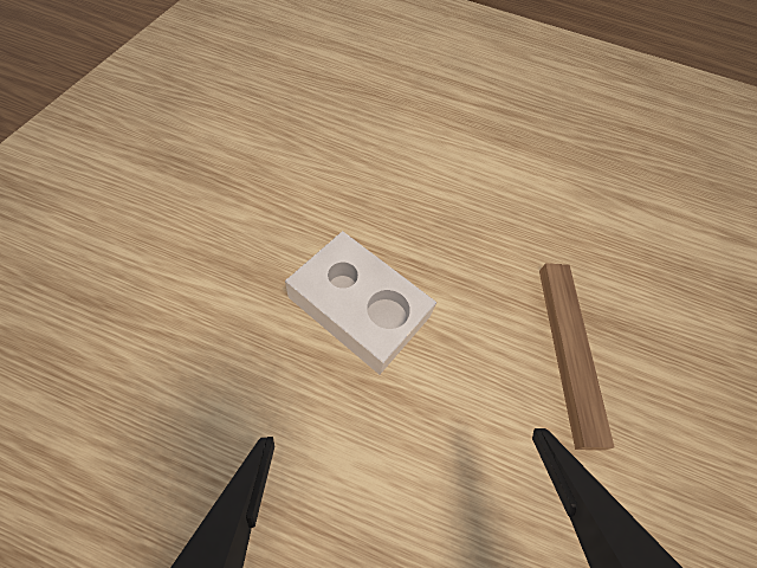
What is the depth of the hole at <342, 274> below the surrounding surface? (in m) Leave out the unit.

0.015

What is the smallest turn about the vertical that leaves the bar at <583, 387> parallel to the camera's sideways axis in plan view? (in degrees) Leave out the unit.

89

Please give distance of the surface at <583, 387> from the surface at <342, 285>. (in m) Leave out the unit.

0.144

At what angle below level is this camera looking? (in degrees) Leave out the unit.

60

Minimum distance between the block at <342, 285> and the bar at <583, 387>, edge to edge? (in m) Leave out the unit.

0.074

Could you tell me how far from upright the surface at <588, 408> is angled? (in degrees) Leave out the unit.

90

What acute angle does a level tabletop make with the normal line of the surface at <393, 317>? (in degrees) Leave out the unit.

90

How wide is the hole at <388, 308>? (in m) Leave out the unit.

0.023

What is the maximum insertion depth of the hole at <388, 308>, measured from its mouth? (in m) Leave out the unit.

0.012

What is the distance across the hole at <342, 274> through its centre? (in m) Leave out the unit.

0.017

